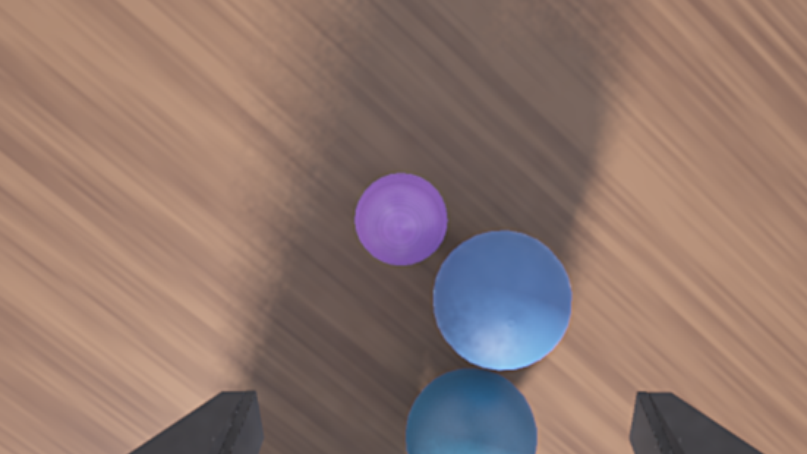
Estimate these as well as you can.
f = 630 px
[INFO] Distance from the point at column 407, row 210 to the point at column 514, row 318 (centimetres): 4.1
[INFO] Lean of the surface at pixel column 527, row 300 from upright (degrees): 68
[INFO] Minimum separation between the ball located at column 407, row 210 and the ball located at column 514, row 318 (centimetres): 0.4
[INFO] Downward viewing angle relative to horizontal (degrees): 78
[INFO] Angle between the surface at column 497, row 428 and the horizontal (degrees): 39
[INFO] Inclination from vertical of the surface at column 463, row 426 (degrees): 53
